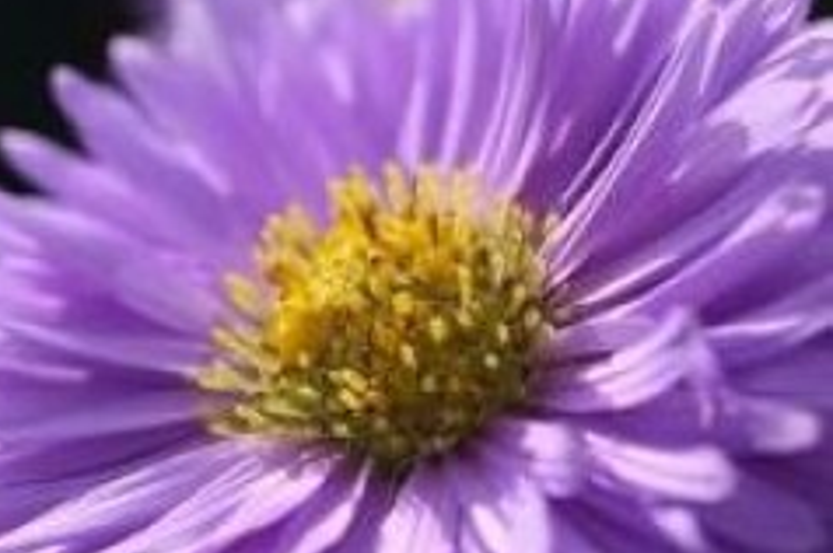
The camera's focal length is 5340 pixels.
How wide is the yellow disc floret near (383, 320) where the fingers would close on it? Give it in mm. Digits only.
12
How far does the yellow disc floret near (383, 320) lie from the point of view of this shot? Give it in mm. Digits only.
182
